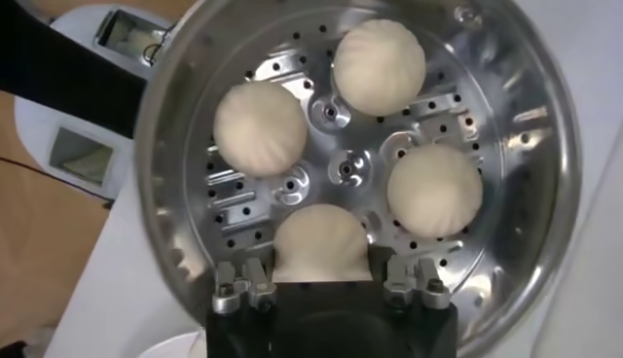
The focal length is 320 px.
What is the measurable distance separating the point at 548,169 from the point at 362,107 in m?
0.134

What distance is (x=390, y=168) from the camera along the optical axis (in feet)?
0.885

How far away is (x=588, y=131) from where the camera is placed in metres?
0.443

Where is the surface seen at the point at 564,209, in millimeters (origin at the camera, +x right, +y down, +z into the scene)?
(158, 17, 204)

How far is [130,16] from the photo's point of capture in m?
0.983

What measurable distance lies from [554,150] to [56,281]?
60.68 inches

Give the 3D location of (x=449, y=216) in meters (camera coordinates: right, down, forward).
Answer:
(0.097, 0.024, 0.234)

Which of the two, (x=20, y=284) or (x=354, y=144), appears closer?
(x=354, y=144)

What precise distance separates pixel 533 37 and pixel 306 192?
7.61 inches

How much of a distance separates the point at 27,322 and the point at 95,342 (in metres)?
1.140

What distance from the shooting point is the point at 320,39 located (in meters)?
0.272

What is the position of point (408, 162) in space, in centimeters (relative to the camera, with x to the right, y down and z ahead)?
(7.2, -1.5, 25.0)

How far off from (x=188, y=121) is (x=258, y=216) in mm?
95

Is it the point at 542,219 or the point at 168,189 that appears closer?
the point at 542,219

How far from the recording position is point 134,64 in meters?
0.952

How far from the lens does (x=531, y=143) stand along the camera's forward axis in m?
0.227

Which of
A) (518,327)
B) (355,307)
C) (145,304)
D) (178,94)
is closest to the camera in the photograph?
(355,307)

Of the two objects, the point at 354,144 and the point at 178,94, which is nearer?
the point at 178,94

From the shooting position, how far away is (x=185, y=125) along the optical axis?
256 millimetres

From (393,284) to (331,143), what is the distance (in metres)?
0.143

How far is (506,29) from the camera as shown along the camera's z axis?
22.2 centimetres

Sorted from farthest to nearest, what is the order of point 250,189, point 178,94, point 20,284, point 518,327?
point 20,284 > point 250,189 > point 178,94 > point 518,327

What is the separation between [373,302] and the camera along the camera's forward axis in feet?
0.499
